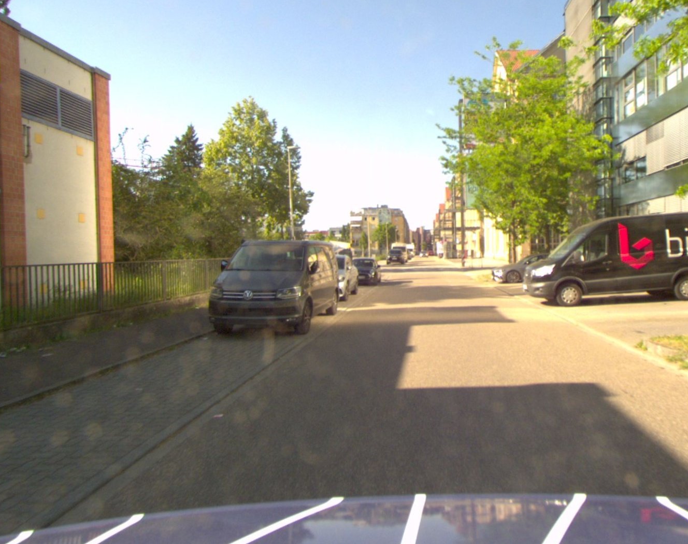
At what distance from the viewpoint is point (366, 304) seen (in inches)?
646

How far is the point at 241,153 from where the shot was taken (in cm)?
3743

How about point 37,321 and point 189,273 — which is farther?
point 189,273

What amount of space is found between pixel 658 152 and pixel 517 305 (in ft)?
37.7

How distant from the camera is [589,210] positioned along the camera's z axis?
70.6 ft

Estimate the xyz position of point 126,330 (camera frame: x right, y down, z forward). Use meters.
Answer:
(-4.51, 1.24, 11.17)

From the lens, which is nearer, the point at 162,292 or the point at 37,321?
the point at 37,321

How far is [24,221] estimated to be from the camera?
11105 mm

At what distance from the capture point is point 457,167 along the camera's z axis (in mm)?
26650

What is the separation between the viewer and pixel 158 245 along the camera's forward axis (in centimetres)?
1912

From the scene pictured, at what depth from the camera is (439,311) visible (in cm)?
1300

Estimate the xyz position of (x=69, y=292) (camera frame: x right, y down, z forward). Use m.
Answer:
(-6.17, 0.45, 12.24)

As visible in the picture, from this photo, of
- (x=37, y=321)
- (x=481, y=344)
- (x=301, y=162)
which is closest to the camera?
(x=481, y=344)

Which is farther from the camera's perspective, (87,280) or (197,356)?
(87,280)

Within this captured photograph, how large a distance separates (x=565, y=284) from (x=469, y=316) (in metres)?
3.13

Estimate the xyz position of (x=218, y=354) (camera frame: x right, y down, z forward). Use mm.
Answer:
(-2058, 1431, 8795)

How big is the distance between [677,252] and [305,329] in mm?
10081

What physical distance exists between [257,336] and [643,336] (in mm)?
7866

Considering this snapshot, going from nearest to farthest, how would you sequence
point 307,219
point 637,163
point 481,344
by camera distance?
point 481,344, point 637,163, point 307,219

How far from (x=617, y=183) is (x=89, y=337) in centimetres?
2363

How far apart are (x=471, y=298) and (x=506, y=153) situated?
34.3ft

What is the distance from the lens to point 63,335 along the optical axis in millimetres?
9786

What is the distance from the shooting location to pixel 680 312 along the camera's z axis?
1042 cm
